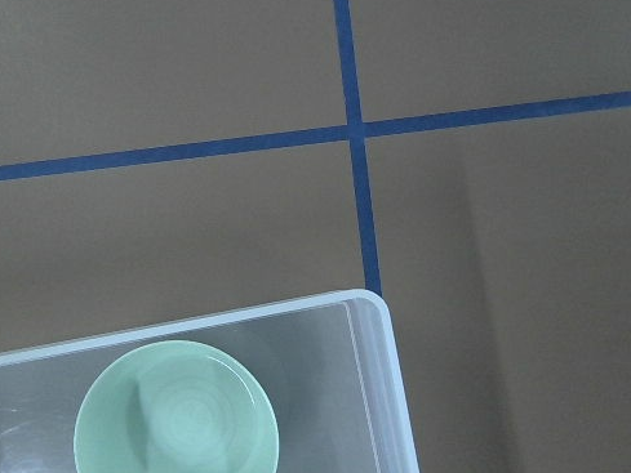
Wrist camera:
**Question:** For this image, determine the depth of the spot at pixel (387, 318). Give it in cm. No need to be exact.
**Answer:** Around 30 cm

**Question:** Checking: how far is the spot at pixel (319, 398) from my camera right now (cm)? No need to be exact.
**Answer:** Around 39 cm

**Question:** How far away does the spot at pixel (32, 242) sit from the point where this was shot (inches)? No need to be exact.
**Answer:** Around 16 in

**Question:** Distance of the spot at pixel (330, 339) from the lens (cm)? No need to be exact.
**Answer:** Around 39 cm

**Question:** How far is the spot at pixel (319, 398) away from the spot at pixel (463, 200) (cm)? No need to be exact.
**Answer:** Around 16 cm

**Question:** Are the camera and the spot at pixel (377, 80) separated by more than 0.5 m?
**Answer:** No

